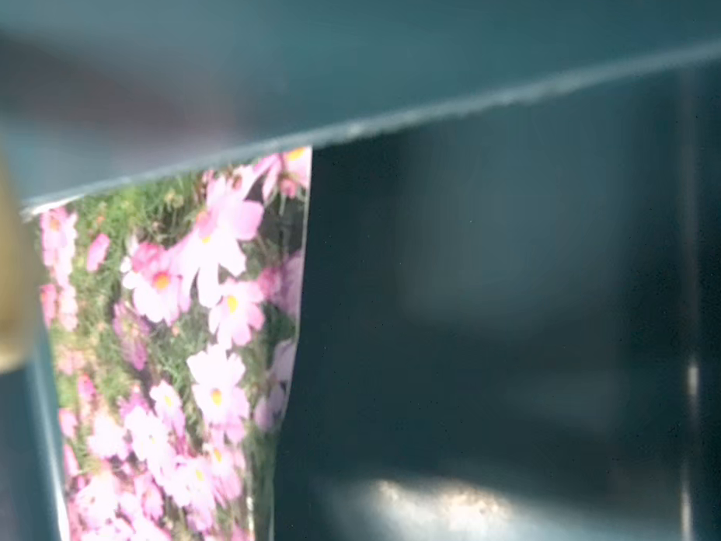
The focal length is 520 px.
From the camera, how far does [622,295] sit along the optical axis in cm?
13.1

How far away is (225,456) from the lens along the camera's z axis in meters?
0.101

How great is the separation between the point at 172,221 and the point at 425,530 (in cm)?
10.0

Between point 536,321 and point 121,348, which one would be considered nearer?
point 121,348

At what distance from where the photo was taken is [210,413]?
0.341ft

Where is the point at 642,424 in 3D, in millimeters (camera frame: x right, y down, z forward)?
(60, 32, 132)

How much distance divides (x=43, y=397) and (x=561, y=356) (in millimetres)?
149

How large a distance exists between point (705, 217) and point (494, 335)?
45mm

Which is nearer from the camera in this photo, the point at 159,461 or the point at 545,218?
the point at 159,461

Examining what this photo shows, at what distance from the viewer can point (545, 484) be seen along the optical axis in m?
0.138

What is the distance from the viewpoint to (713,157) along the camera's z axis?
0.123 m

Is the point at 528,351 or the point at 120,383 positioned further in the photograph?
the point at 528,351

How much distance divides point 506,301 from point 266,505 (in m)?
0.073

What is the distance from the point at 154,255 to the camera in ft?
0.367

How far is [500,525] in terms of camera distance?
140 millimetres

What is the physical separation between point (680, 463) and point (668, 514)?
0.011 metres

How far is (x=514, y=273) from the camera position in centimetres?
13.4

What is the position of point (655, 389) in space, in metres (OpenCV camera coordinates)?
(0.062, 0.025, 0.131)

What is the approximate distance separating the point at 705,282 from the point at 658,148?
1.08 inches

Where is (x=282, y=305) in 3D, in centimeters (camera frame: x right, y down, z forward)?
(-1.6, 0.6, 10.2)

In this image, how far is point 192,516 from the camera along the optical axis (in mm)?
104
